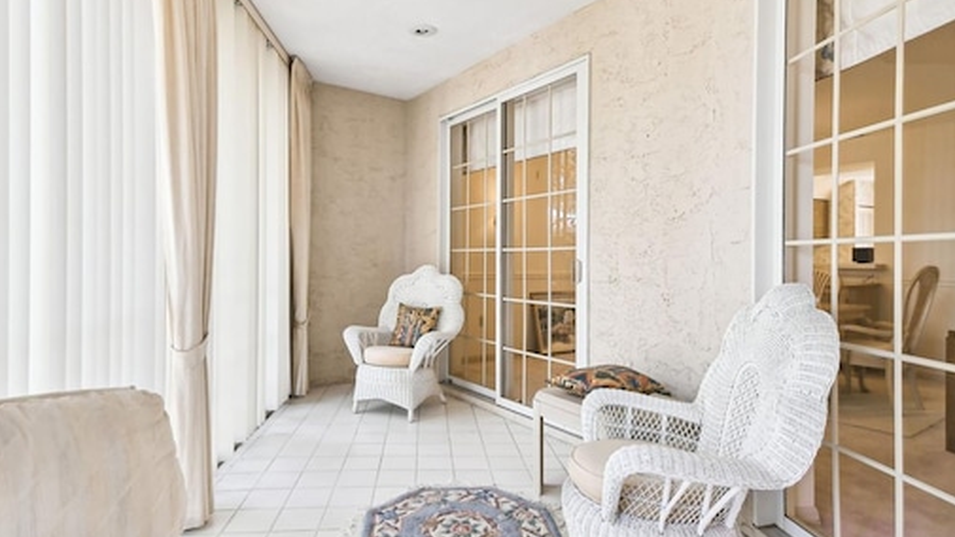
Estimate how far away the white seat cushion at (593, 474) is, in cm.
176.0
